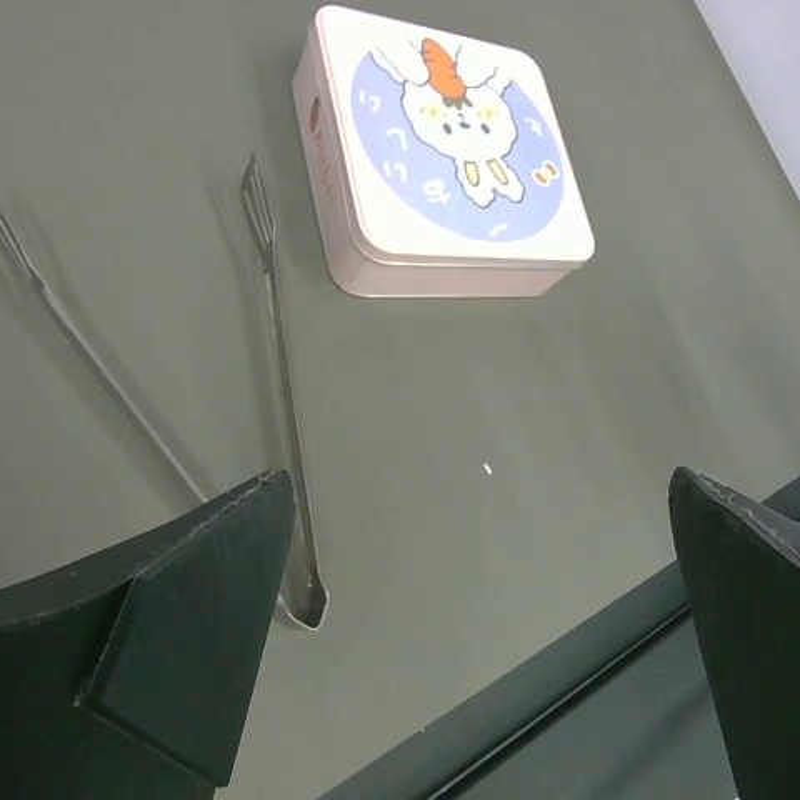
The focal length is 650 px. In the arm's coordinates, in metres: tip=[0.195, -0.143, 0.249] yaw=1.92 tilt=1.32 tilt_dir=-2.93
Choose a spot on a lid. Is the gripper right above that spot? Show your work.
Lid: pixel (454, 154)
Spot straight below the gripper: (265, 595)
Gap right in the picture ≈ 0.068 m
Gap up in the picture ≈ 0.270 m
Picture right, in the arm's axes = (cos(yaw), sin(yaw)) = (cos(1.92), sin(1.92)) = (-0.342, 0.940)
Picture up, in the arm's axes = (-sin(yaw), cos(yaw)) = (-0.940, -0.342)
Move = gap right · picture right + gap up · picture up = 0.068 · (-0.342, 0.940) + 0.270 · (-0.940, -0.342) = (-0.277, -0.028) m
Goal = tip + move = (0.195, -0.143) + (-0.277, -0.028) = (-0.082, -0.171) m
Distance to move = √((-0.277)² + (-0.028)²) = 0.278 m
Lined up (within 0.02 m)? 0.278 ≥ 0.02, so no
